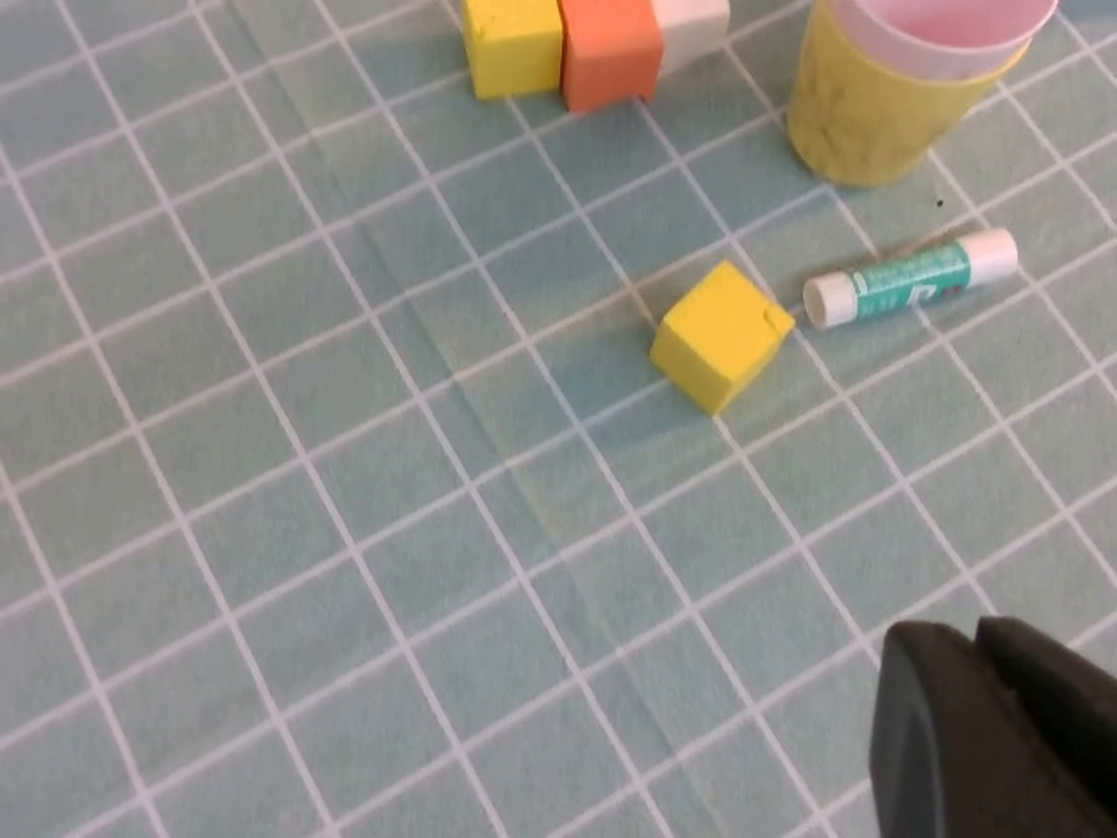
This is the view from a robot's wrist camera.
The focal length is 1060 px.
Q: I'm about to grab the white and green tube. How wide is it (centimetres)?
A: 1.8 centimeters
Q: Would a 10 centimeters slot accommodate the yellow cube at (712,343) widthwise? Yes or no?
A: yes
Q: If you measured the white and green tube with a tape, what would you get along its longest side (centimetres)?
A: 8.6 centimeters
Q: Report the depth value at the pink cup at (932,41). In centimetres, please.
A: 42.2 centimeters
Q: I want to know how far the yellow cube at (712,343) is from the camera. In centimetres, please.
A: 37.7 centimeters
